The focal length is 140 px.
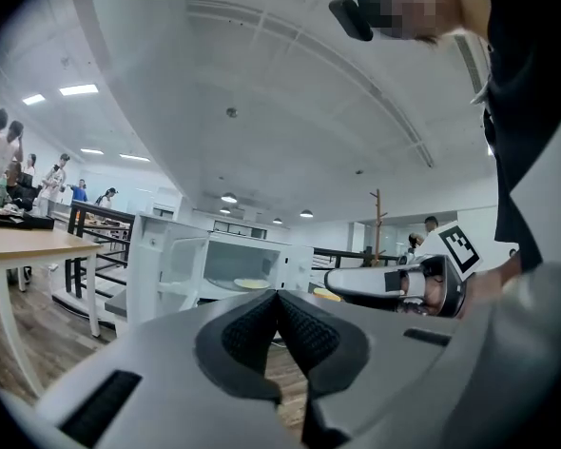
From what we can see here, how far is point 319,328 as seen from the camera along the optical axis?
0.215 feet

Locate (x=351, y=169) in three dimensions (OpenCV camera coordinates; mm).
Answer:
(2106, -1611, 3884)

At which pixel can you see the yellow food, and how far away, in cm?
(251, 284), 55.6 cm

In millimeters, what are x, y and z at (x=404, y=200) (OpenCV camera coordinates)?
(3445, -655, 3285)

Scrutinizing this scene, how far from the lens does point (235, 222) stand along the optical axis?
6.557 m

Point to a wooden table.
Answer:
[28, 248]

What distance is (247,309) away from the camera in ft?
0.250

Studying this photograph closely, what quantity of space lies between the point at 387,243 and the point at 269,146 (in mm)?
5069

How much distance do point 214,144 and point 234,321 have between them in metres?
4.180

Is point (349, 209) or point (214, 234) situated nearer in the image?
point (214, 234)

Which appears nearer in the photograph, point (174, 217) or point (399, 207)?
point (399, 207)

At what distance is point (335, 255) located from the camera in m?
1.707

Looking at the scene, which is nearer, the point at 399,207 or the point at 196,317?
the point at 196,317

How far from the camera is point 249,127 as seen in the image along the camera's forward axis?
283.2cm

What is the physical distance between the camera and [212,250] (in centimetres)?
66.9

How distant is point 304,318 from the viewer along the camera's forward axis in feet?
0.250

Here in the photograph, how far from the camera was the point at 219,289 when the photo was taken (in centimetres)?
47.3

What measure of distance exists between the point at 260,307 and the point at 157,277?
0.113 metres

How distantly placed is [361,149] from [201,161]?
446.4 cm
